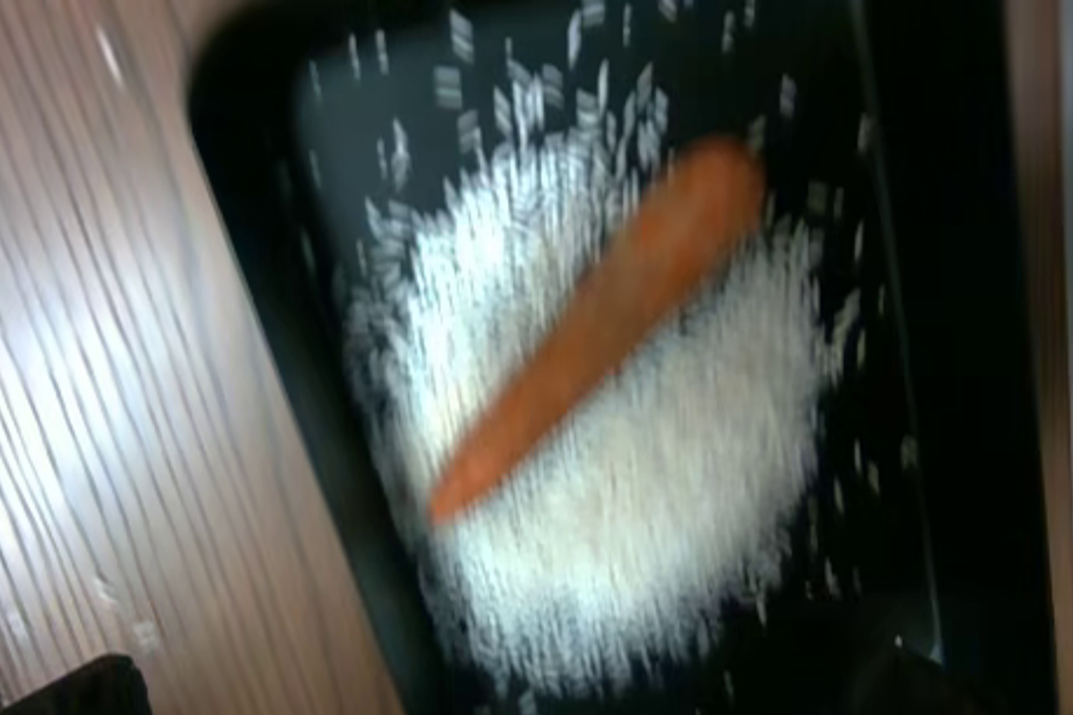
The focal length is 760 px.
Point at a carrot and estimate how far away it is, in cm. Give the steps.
Pixel: (696, 214)
Opposite edges: (432, 512), (750, 155)
Apparent size = √((750 - 432)² + (512 - 155)²) = 478 px
Actual size ≈ 12.7 cm
Distance = focal length × actual size / apparent size = 760 × 12.7 / 478 = 20.2 cm
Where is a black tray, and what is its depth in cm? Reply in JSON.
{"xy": [282, 144], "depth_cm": 20.1}
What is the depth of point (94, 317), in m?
0.209
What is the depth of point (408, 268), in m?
0.212
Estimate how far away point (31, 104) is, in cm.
19.4
